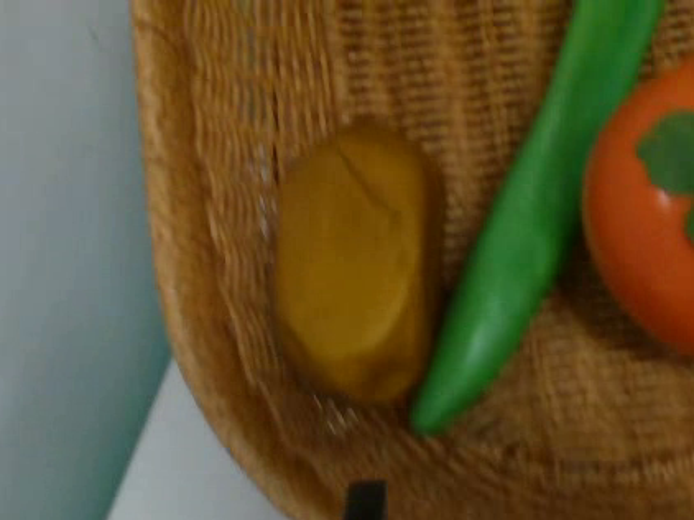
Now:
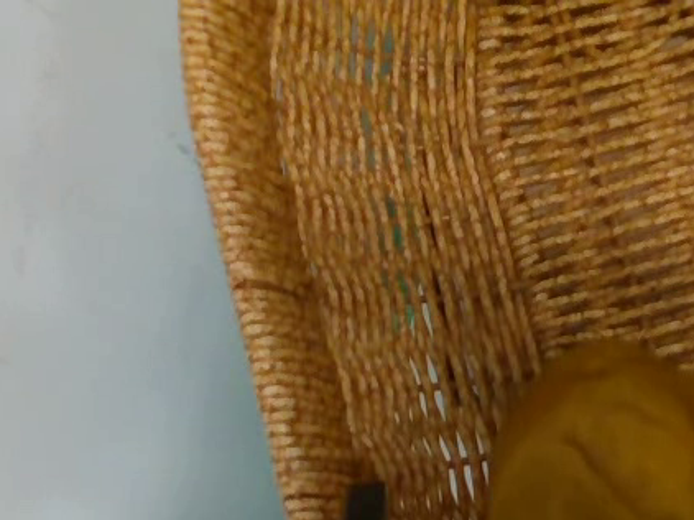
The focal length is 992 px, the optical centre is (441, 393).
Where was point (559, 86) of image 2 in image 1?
out of view
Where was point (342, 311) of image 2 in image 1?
[203, 81]
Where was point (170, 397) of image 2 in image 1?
[40, 223]
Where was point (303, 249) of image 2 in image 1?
[184, 30]
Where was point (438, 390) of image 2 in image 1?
[259, 164]
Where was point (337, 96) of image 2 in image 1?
out of view
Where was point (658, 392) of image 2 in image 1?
[397, 150]
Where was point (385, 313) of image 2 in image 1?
[232, 99]
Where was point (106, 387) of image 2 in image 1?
out of view
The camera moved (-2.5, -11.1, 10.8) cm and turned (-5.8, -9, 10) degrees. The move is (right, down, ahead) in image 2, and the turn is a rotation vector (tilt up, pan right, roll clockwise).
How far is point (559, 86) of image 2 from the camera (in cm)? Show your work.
Same point in image 1: out of view, so can't triangulate
Depth ~ 25.4 cm
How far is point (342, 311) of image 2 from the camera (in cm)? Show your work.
Same point in image 1: (203, 81)
Lens distortion: small
Corrected for the turn = (203, 81) rotated by (5.8, 9, -10) degrees = (298, 12)
Parallax in y = 12 - 311 = -299 px
Pixels from centre = 12 - 393 = -381 px
Depth = (focal length * move down - pixels from centre * move ahead) / parallax = (992 * (-11.1) - (-381) * 10.8) / (-299) = (-11011.2 - (-4114.8)) / (-299) = -6896.4 / (-299) = 23.1 cm
